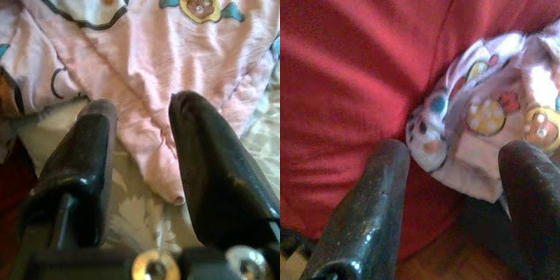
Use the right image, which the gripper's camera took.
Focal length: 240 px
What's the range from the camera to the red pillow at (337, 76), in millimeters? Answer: Around 227 millimeters.
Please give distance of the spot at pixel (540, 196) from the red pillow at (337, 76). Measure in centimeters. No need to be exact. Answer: Just about 21 centimeters.
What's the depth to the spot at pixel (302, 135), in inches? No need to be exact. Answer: That's 10 inches.
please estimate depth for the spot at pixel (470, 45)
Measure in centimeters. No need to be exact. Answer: The depth is 43 centimeters.
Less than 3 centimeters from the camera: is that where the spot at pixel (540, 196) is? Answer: nope
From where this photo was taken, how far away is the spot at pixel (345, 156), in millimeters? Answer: I'd estimate 332 millimeters.
